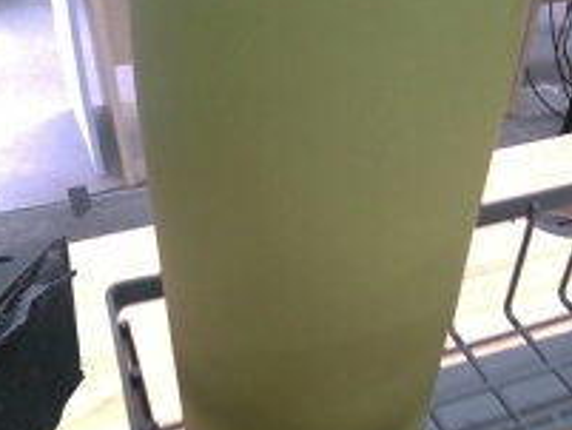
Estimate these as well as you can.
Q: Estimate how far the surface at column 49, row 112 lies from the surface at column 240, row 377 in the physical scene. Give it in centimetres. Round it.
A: roughly 207 cm
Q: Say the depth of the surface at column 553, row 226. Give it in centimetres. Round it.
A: roughly 38 cm
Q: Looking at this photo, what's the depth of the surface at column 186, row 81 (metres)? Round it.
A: roughly 0.10 m
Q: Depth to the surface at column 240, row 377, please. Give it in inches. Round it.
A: roughly 5 in
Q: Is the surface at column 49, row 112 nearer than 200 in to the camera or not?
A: yes
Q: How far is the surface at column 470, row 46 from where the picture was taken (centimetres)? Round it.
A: roughly 10 cm
